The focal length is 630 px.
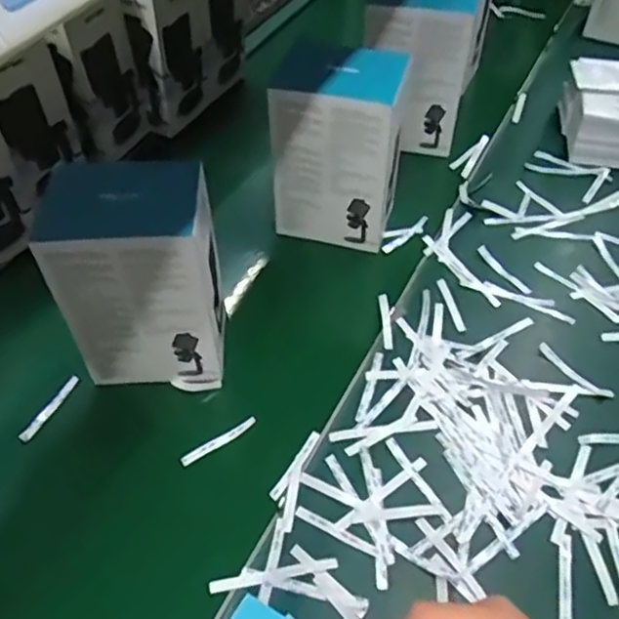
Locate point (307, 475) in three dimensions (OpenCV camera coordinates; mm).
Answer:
(-3, 171, 654)

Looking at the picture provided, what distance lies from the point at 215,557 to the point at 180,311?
32.8cm

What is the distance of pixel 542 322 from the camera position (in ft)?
2.57

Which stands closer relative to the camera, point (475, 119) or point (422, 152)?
point (422, 152)

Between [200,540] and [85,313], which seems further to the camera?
[200,540]

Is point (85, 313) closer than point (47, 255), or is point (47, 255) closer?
point (47, 255)

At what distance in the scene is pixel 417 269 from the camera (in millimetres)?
840

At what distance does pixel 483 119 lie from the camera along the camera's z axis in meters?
1.43

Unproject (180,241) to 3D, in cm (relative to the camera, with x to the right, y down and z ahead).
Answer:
(-11.7, -6.2, 57.5)

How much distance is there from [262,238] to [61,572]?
490mm

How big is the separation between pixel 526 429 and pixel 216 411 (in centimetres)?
36.7

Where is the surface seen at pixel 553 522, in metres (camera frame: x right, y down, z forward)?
(0.237, 0.208, 0.619)

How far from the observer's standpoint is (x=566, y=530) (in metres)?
0.61

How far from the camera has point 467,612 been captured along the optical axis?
329 mm

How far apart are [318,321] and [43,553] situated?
44.4cm

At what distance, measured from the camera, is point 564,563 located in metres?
0.59

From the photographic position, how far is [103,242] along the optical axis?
1.888 ft

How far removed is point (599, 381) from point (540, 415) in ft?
0.29

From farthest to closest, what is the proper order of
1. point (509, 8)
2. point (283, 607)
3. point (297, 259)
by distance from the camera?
point (509, 8), point (297, 259), point (283, 607)

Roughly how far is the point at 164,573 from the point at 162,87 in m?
0.70

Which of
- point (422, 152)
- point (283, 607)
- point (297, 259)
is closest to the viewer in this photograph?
point (283, 607)

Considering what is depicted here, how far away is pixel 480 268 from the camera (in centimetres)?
84.0

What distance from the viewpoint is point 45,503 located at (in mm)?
767
